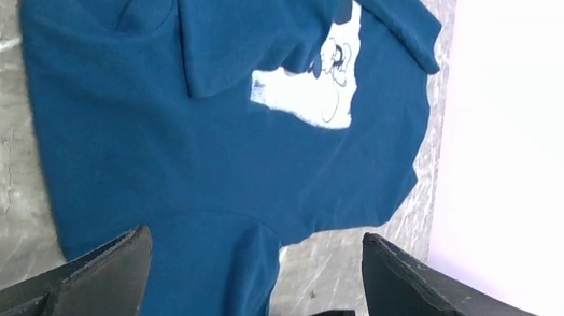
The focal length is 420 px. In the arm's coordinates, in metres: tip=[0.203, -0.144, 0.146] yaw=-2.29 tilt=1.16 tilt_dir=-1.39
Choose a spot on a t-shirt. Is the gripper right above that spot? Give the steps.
T-shirt: pixel (231, 105)
Going straight down, the gripper lands at: (62, 208)
Gap right in the image ≈ 0.134 m
Gap up in the image ≈ 0.067 m
Image right, in the arm's axes = (cos(yaw), sin(yaw)) = (cos(-2.29), sin(-2.29)) = (-0.659, -0.752)
Image up, in the arm's axes = (-sin(yaw), cos(yaw)) = (0.752, -0.659)
Move = gap right × image right + gap up × image up = 0.134 × (-0.659, -0.752) + 0.067 × (0.752, -0.659) = (-0.038, -0.145) m
Target = tip + move = (0.203, -0.144) + (-0.038, -0.145) = (0.165, -0.289) m
Distance to move = √((-0.038)² + (-0.145)²) = 0.150 m
Lined up (within 0.02 m)? 0.150 ≥ 0.02, so no
